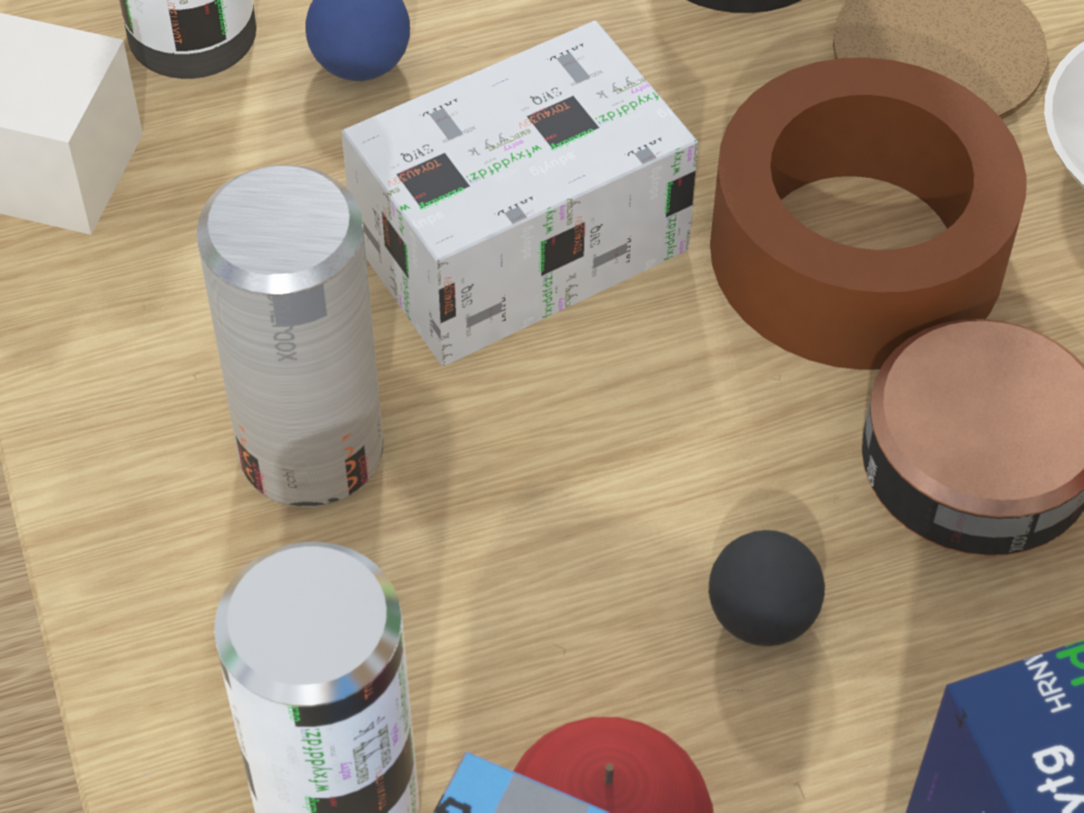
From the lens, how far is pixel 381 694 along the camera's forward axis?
0.65 m

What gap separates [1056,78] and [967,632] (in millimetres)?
245

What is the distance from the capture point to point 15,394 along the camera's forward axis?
2.792 feet

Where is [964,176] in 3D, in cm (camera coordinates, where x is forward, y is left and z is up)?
(86.7, -16.0, 8.7)

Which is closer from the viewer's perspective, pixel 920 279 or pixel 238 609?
pixel 238 609

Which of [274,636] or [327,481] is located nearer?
[274,636]

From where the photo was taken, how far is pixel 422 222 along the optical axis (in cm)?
81.5

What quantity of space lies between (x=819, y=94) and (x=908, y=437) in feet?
0.50

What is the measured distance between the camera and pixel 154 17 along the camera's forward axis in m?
0.92

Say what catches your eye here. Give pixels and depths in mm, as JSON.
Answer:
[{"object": "ball", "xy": [358, 36], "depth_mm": 909}]

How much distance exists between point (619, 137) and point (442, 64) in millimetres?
136

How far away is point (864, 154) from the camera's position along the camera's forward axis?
35.50 inches

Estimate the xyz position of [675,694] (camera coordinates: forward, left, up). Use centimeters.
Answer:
(78.1, -4.6, -9.9)

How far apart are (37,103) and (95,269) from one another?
0.07 meters

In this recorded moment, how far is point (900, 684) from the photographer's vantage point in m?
0.78

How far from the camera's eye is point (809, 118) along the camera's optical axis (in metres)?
0.88

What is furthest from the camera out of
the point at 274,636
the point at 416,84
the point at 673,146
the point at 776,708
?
the point at 416,84

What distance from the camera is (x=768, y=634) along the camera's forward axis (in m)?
0.77
